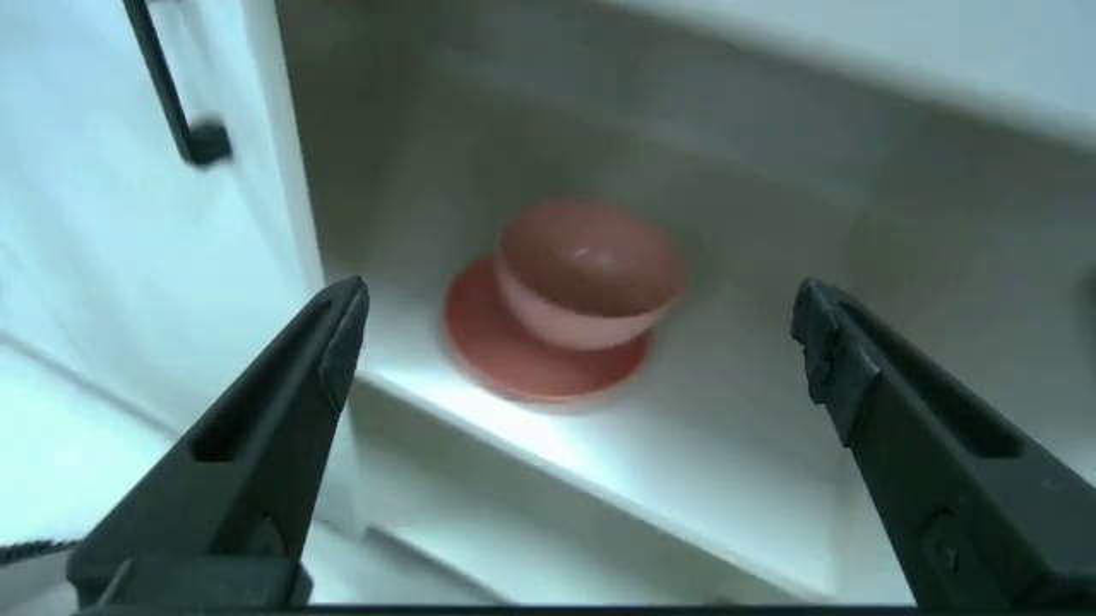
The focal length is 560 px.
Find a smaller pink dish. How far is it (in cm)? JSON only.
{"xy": [531, 370], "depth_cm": 39.4}
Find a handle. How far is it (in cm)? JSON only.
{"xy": [202, 144], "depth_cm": 27.6}
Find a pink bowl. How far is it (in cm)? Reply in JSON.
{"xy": [588, 266], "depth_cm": 45.4}
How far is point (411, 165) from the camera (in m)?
0.555
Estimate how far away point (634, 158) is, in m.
0.586
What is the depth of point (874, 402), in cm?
9.2
